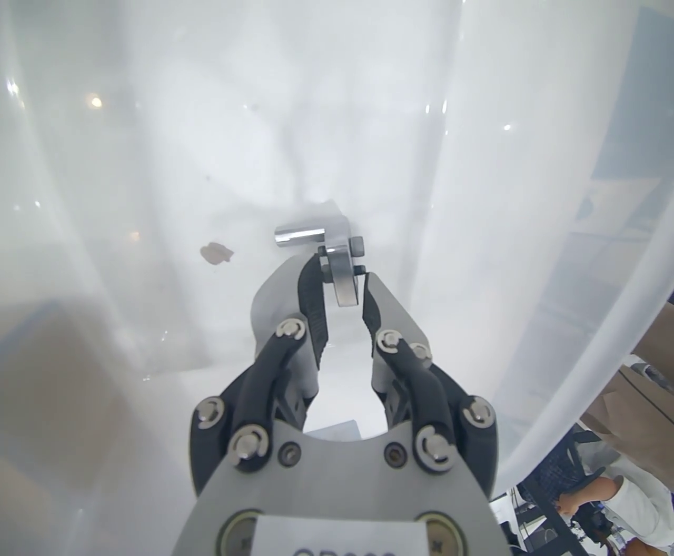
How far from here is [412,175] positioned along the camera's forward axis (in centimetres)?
12.5

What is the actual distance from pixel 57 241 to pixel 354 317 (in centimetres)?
14.8

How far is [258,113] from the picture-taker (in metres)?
0.097

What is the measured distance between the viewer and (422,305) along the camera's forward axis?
6.72 inches

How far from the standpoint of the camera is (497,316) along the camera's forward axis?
0.197m

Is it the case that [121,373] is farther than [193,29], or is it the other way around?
[121,373]

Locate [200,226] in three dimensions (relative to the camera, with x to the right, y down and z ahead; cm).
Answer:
(-5.8, -2.3, 11.0)

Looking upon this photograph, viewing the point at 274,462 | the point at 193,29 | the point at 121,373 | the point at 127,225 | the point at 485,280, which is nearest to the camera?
the point at 274,462

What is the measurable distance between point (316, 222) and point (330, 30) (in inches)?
2.92

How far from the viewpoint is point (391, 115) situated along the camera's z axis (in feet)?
0.359

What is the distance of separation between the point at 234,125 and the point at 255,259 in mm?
58

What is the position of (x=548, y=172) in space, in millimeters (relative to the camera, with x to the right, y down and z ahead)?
(131, -64, 144)

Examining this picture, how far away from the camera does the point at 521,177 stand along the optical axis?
14.1cm

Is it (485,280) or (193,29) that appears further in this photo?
(485,280)

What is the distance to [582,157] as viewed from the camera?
0.144 metres

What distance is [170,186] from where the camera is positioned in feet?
0.328

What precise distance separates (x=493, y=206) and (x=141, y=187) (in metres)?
0.179
